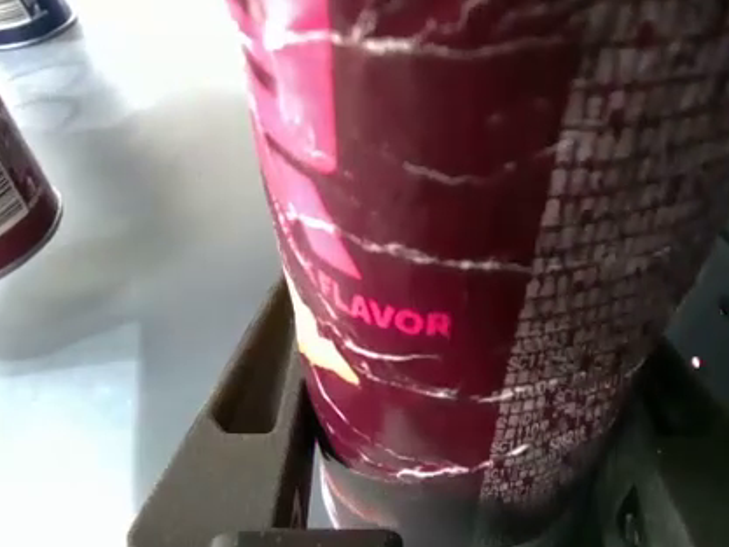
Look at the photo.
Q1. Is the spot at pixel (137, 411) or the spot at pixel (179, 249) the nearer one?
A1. The spot at pixel (137, 411).

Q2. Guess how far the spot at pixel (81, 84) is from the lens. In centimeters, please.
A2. About 34.9 centimetres.

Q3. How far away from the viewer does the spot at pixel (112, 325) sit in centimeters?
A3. About 21.2 centimetres.

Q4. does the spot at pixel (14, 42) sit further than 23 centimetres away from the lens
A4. Yes.

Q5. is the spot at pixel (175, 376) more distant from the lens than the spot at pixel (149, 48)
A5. No.

